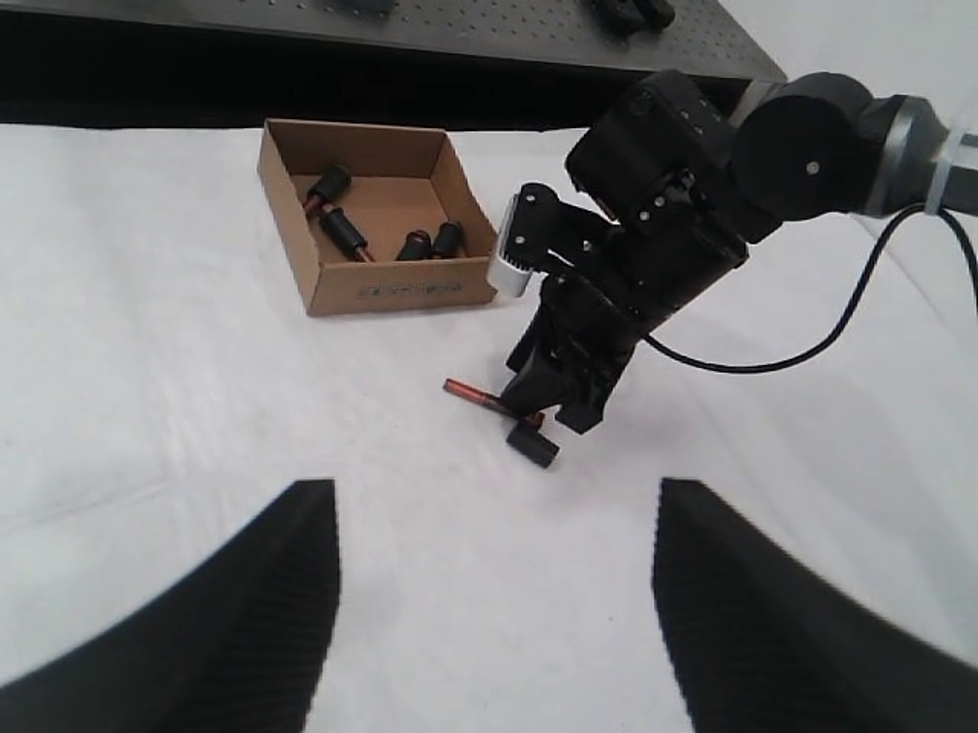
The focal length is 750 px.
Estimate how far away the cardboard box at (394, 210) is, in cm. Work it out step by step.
True size ~ 15.5 cm
Endpoints: (276, 219), (477, 205)
Size in the image = sqrt((477 - 276)**2 + (219 - 205)**2) = 201 px
Distance = focal length * true size / size in the image = 750 * 15.5 / 201 = 57.8 cm
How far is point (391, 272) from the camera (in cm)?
51.4
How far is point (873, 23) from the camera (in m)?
0.844
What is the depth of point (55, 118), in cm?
57.3
